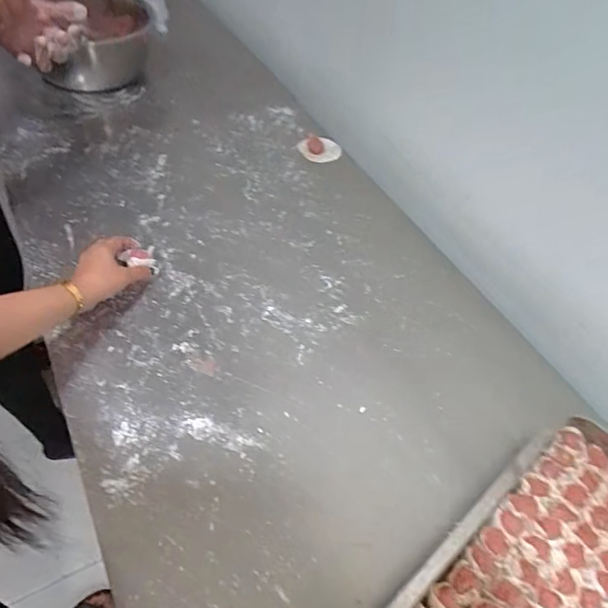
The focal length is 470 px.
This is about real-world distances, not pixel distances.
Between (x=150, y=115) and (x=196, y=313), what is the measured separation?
527 mm

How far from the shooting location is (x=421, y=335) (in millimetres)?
669

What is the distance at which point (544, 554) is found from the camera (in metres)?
0.470

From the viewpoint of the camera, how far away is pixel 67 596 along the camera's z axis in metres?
1.061

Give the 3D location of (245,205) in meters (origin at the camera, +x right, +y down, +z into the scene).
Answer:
(-0.102, -0.173, 0.822)

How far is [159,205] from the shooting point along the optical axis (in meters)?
0.786

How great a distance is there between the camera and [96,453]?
519 mm

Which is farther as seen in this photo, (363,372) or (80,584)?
(80,584)

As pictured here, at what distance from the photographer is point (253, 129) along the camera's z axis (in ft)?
3.160

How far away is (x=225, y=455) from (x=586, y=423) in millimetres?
431

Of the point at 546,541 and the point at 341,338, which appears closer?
the point at 546,541

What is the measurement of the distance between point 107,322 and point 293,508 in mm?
338

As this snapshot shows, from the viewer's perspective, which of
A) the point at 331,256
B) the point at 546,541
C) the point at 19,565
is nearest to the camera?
the point at 546,541

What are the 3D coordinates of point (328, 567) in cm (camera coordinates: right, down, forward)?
(2.4, 26.6, 47.4)

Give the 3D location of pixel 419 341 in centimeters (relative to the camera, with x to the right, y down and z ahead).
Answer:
(16.2, 5.3, 66.1)

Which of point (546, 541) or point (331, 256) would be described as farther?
point (331, 256)

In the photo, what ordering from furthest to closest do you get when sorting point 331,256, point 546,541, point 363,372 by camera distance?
point 331,256 > point 363,372 > point 546,541

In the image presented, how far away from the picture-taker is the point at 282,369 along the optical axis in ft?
1.999

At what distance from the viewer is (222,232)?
772mm

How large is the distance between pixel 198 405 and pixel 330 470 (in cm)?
17.4

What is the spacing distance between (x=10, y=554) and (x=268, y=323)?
90.6 cm

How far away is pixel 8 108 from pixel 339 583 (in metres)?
0.993

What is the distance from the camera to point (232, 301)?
672 millimetres
